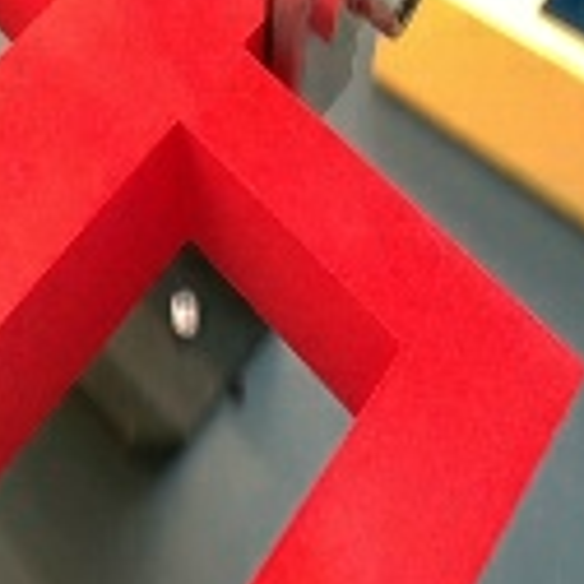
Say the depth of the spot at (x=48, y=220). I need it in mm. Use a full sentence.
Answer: Measured from the camera, the spot at (x=48, y=220) is 112 millimetres away.
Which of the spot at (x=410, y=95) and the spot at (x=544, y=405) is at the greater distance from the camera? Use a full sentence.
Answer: Of the spot at (x=410, y=95) and the spot at (x=544, y=405), the more distant from the viewpoint is the spot at (x=410, y=95).
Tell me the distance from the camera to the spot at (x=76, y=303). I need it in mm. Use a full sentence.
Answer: The spot at (x=76, y=303) is at a depth of 121 millimetres.
